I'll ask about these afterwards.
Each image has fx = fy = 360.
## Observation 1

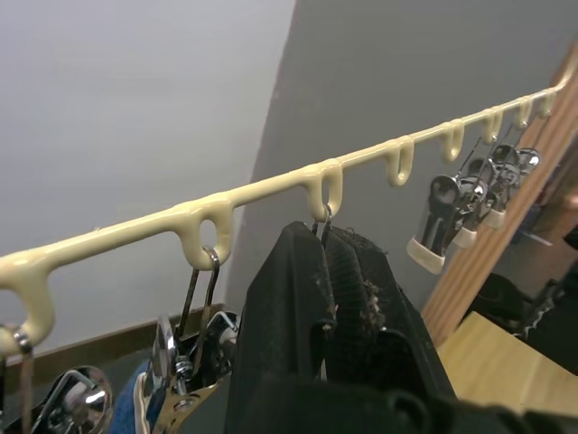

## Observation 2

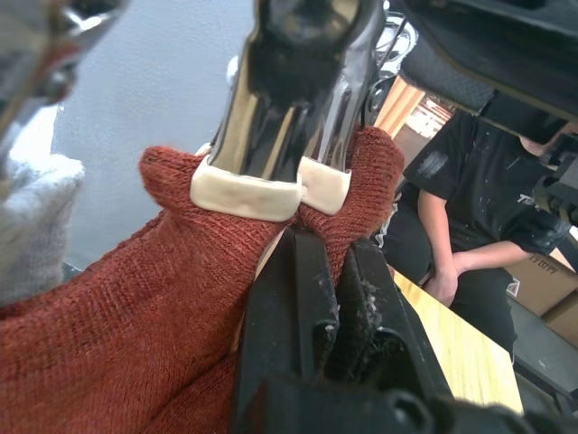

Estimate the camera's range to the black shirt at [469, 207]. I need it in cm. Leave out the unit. 96.8
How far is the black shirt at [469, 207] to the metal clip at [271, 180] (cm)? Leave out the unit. 102.5
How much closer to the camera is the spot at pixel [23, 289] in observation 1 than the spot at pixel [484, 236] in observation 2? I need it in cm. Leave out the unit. 92.8
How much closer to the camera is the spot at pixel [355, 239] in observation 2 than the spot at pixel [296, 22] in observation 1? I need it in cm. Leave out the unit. 76.0
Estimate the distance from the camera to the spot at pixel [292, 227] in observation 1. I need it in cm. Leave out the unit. 9.1
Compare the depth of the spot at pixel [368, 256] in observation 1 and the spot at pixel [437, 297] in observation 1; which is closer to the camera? spot at pixel [368, 256] in observation 1
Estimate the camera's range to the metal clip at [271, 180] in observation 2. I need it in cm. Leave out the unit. 7.3
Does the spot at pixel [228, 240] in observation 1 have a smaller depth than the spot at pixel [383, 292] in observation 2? No.
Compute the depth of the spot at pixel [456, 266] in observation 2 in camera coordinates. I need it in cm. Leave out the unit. 97.2
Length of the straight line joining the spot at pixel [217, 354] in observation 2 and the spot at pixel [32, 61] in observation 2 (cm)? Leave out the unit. 7.3
